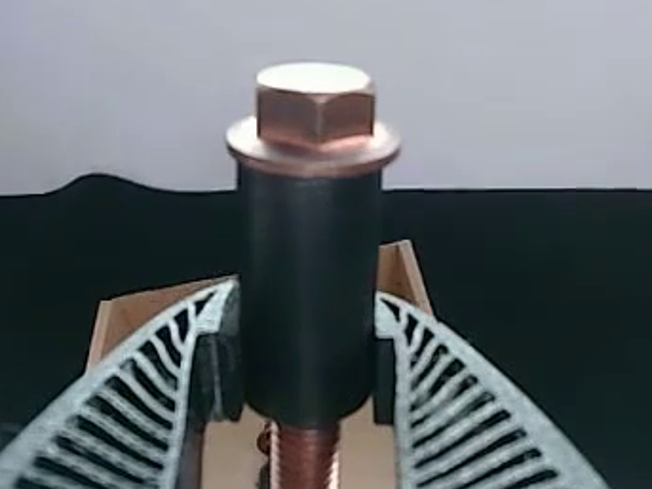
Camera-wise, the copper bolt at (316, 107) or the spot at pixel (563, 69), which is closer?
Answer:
the copper bolt at (316, 107)
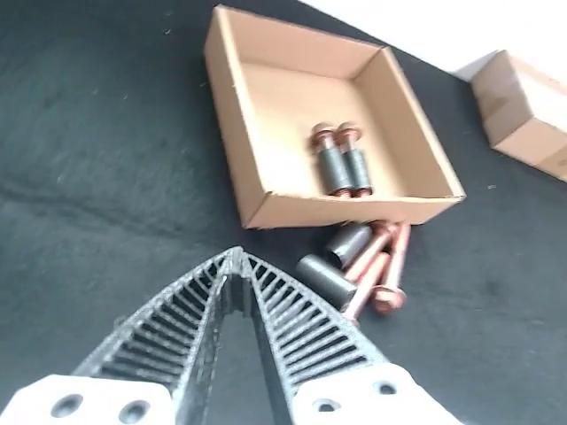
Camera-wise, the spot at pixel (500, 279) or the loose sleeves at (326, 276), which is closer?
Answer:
the loose sleeves at (326, 276)
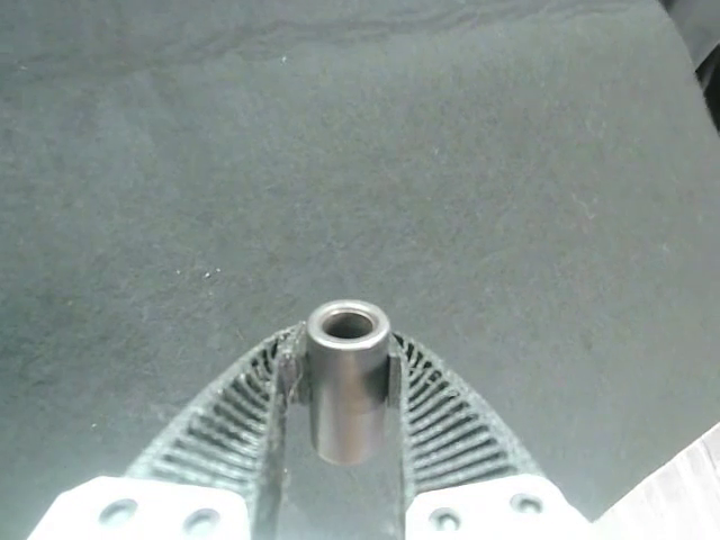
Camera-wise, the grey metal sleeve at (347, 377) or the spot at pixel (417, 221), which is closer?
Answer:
the grey metal sleeve at (347, 377)
